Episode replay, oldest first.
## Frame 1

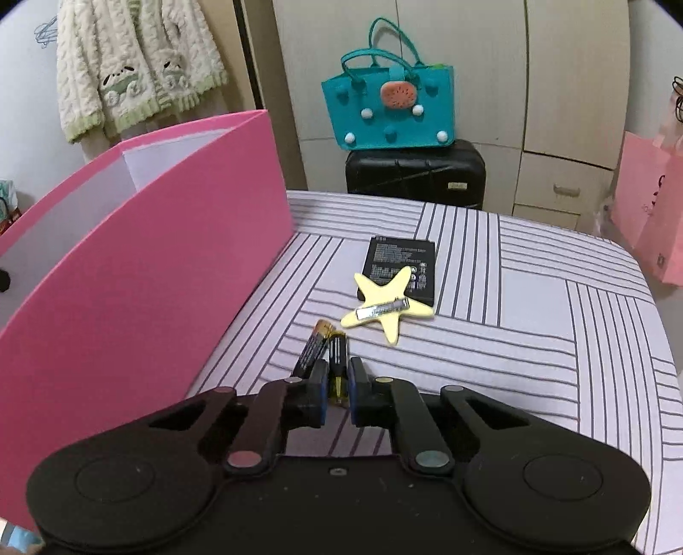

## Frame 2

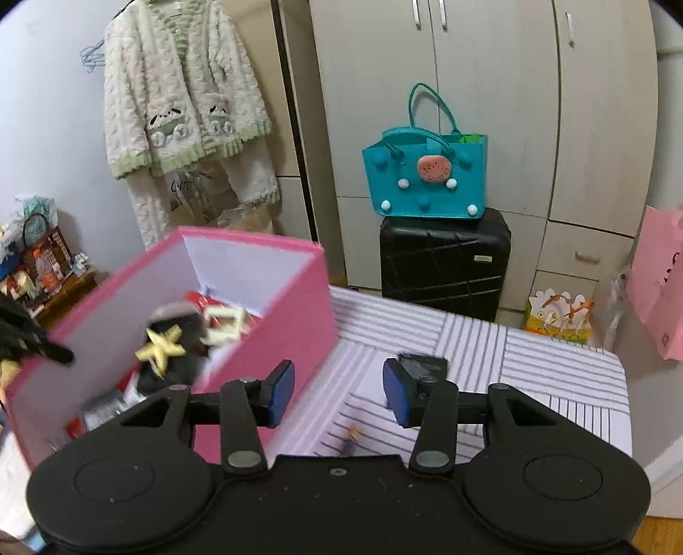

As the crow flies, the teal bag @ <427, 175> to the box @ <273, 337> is 63.4 centimeters.
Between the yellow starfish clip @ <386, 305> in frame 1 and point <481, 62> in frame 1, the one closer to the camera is the yellow starfish clip @ <386, 305> in frame 1.
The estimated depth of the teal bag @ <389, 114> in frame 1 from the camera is 67.0 centimeters.
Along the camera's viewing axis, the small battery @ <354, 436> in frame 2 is 24.7 centimeters out.
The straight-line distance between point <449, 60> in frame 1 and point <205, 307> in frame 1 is 88.9 centimeters.
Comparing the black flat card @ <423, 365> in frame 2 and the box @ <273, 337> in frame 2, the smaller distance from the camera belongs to the box.
